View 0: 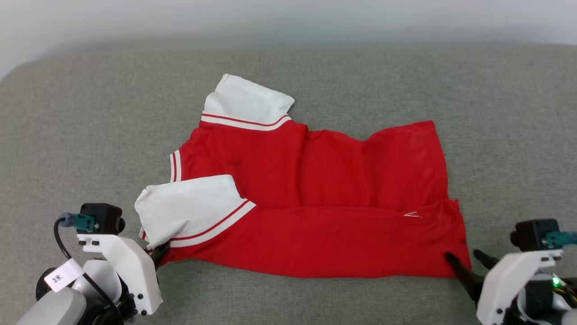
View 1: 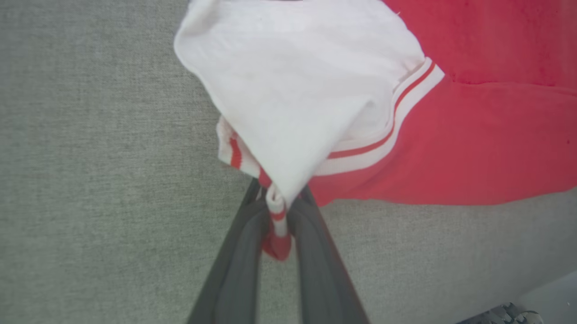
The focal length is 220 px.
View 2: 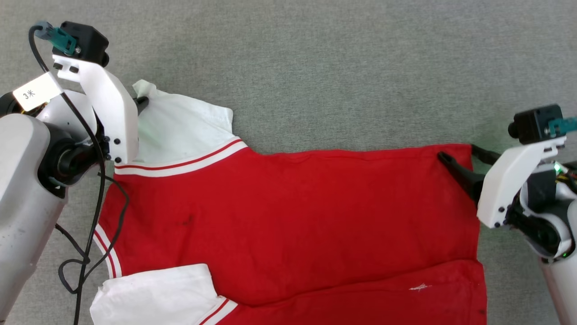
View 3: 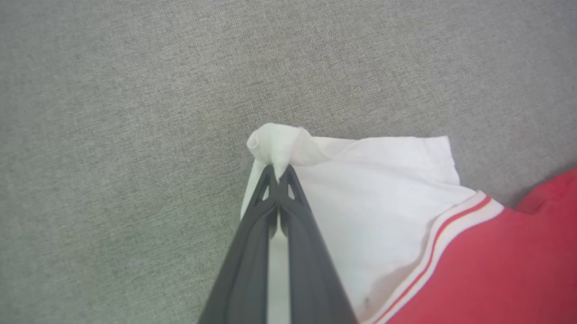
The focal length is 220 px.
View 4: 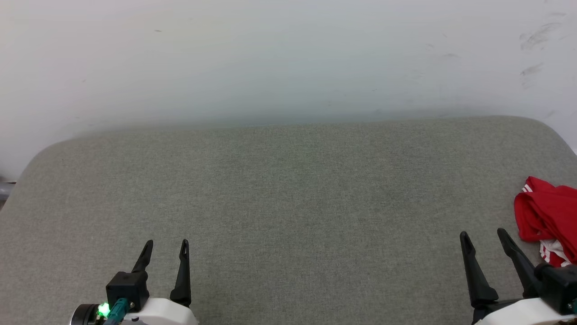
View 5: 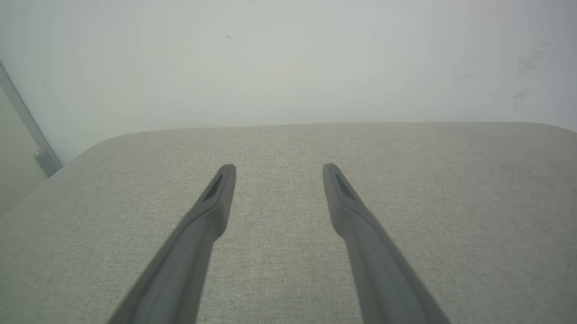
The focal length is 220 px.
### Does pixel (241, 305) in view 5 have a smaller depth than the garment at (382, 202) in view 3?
No

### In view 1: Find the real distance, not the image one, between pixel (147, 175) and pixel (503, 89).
10.4 inches

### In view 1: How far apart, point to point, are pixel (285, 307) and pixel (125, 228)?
4.1 inches

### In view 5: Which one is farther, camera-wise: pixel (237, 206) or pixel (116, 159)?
Pixel (116, 159)

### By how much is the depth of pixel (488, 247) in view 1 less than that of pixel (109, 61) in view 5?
14.8 inches

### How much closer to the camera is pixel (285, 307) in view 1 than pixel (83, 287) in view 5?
1.9 inches

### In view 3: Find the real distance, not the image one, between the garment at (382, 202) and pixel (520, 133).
4.9 inches

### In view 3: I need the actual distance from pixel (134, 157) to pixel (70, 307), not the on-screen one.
3.6 inches

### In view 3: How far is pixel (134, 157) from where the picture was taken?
5.1 inches

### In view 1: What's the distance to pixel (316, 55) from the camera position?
5.3 inches

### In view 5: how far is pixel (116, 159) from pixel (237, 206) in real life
10.3 inches

